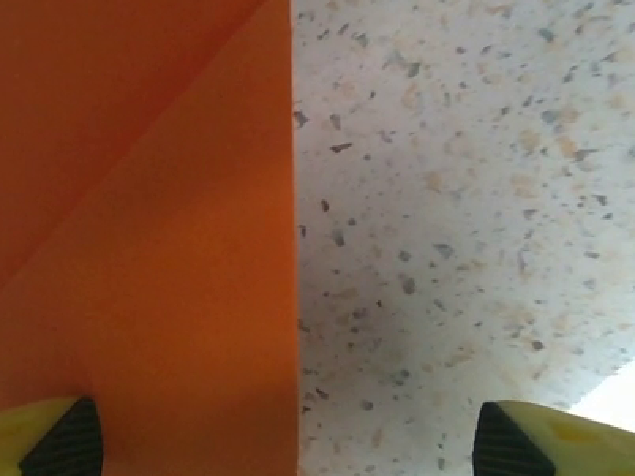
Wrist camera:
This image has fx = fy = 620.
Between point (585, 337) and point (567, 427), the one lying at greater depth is point (585, 337).
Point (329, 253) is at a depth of thirteen centimetres.
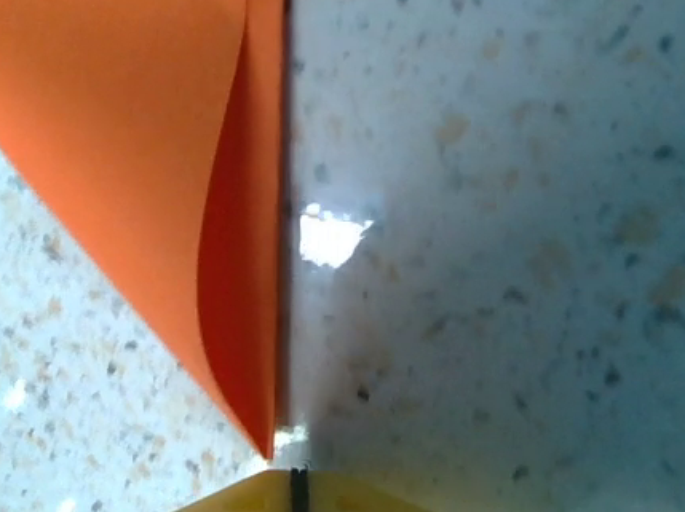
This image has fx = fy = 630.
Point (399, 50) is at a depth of six centimetres.
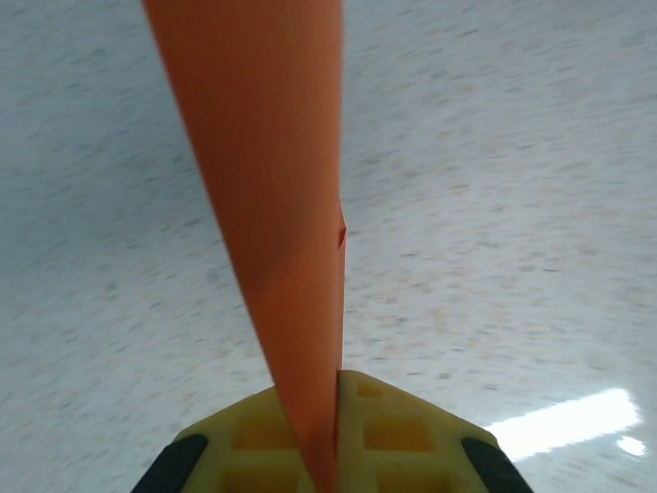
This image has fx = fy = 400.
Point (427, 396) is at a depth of twenty-one centimetres.
